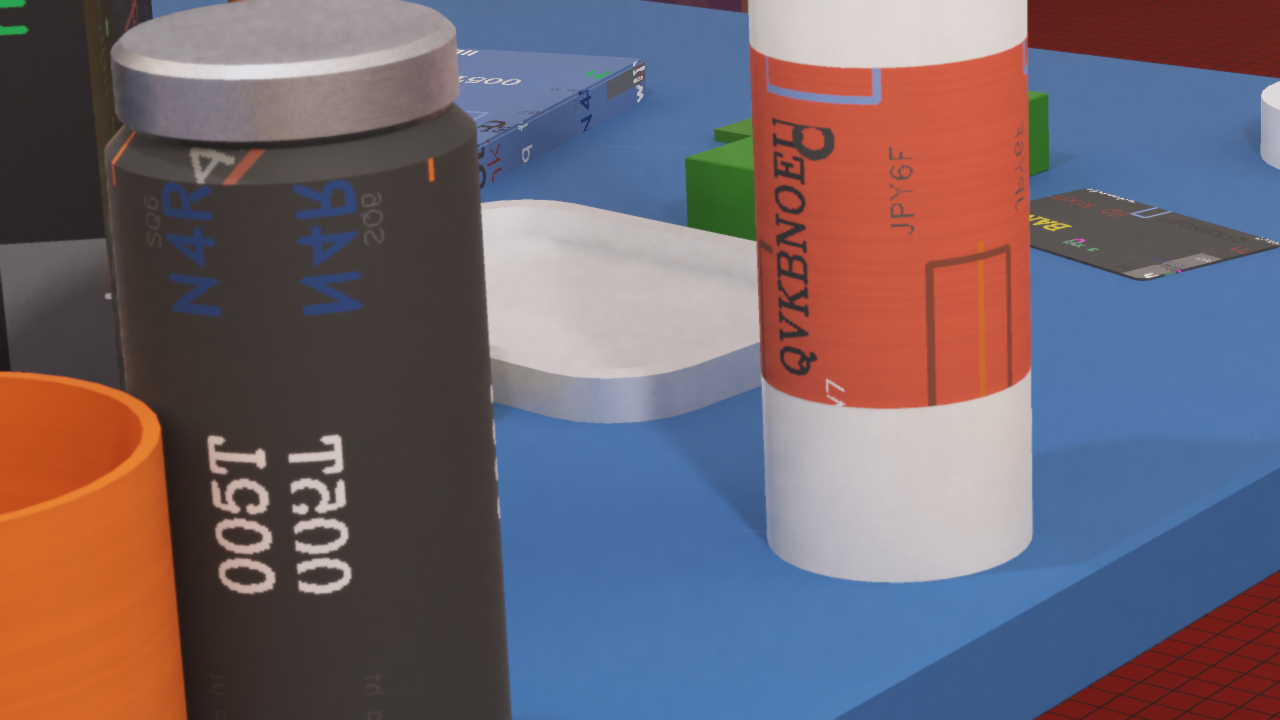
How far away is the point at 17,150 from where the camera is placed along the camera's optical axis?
750 mm

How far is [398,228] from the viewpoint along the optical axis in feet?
2.01

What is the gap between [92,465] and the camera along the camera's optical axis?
0.64m

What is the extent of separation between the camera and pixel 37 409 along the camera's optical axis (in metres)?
0.65

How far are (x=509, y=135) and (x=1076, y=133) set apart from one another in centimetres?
18.5

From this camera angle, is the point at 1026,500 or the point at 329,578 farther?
the point at 1026,500

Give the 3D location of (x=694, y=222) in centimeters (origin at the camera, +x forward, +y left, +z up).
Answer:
(103.4, -1.6, 4.1)

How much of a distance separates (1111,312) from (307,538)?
377 mm

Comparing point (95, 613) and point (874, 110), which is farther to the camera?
point (874, 110)

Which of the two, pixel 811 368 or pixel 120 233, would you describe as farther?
pixel 811 368

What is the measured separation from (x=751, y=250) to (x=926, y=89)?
0.25m

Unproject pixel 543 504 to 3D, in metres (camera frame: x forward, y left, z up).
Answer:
(0.820, 0.023, -0.034)

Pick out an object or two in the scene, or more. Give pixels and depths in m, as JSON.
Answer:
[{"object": "card", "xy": [1132, 235], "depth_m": 1.016}]

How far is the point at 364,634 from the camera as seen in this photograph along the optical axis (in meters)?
0.63

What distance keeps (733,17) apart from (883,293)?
605 mm

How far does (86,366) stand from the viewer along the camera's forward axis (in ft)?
2.51

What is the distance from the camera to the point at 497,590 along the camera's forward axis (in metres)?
0.65

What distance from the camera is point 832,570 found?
766 mm
